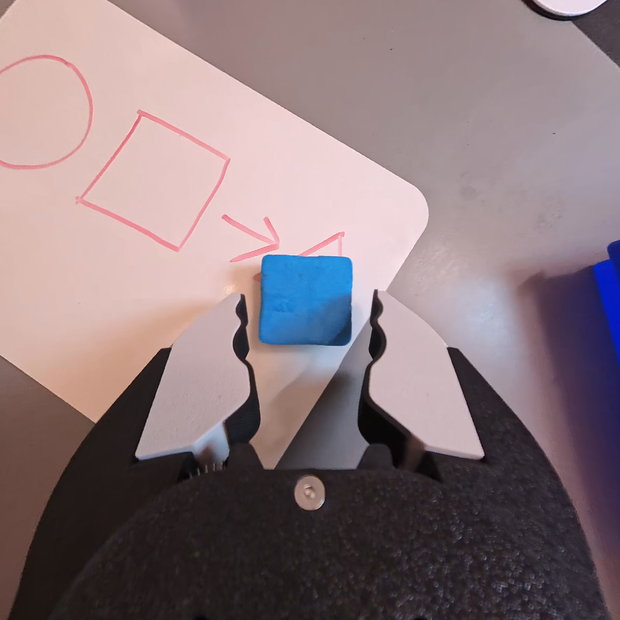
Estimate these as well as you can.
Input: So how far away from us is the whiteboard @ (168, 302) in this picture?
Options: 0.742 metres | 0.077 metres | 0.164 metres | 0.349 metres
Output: 0.164 metres
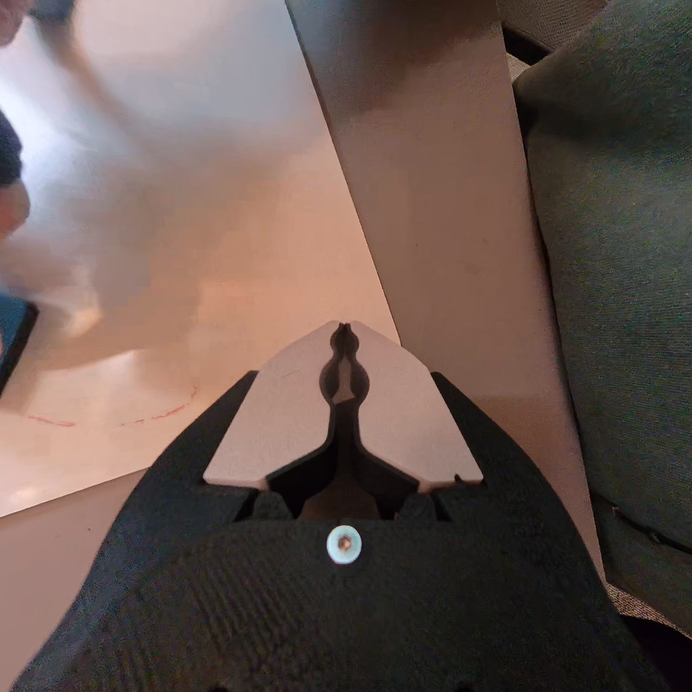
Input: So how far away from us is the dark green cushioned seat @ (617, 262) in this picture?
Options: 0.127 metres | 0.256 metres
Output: 0.127 metres
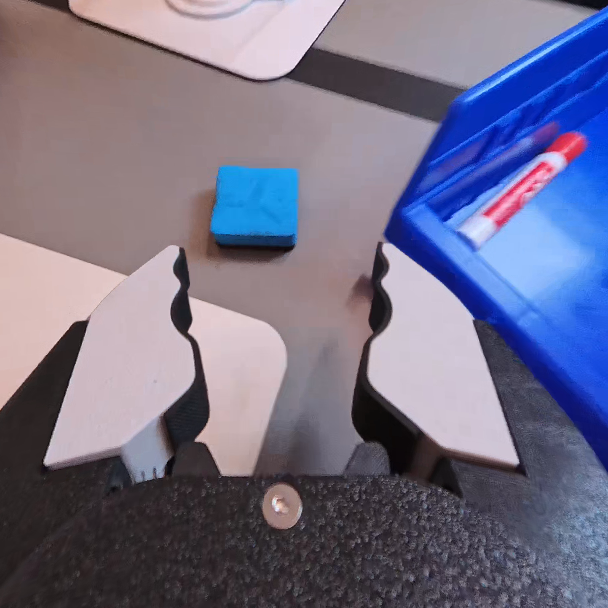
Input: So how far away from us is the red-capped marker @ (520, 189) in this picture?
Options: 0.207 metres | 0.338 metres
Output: 0.207 metres
